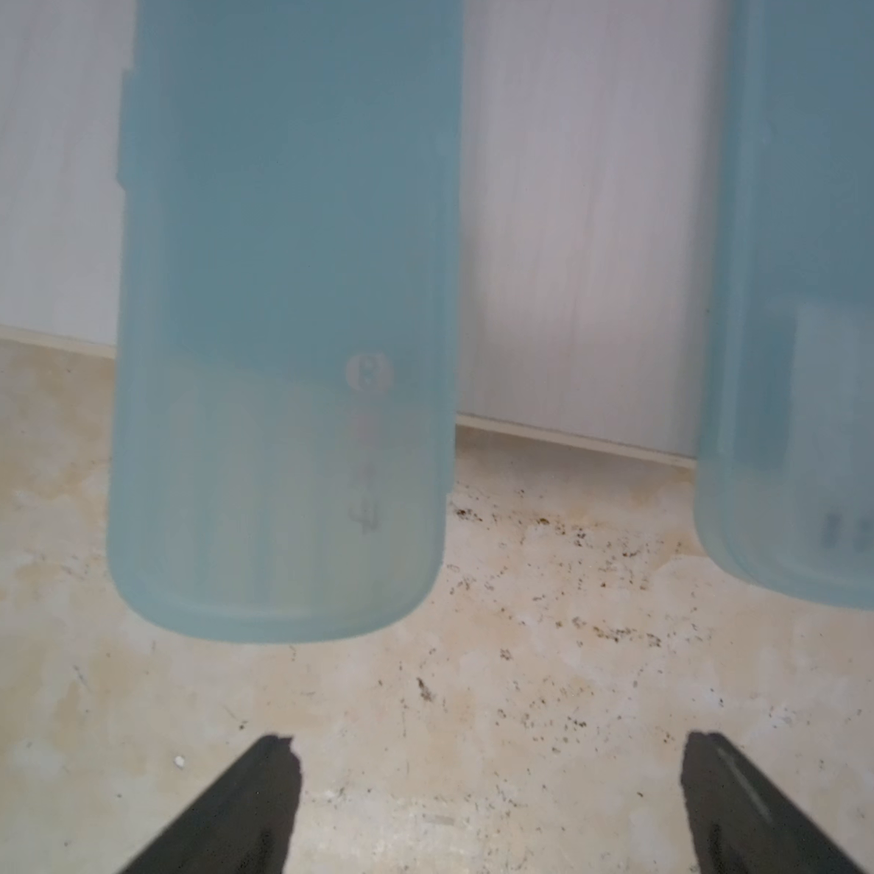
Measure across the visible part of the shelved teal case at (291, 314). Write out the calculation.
Real size ~ 7.9 cm
Edges: (120, 310), (454, 318)
Size in pixels = sqrt((454 - 120)**2 + (318 - 310)**2) = 334 px
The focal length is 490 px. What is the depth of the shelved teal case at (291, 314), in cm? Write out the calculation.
Distance = focal length * real size / size in pixels = 490 * 7.9 / 334 = 11.6 cm
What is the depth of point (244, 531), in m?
0.109
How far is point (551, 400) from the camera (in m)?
0.136
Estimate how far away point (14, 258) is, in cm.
12.5
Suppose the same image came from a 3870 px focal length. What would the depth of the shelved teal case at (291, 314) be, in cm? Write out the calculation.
Distance = focal length * real size / size in pixels = 3870 * 7.9 / 334 = 91.5 cm
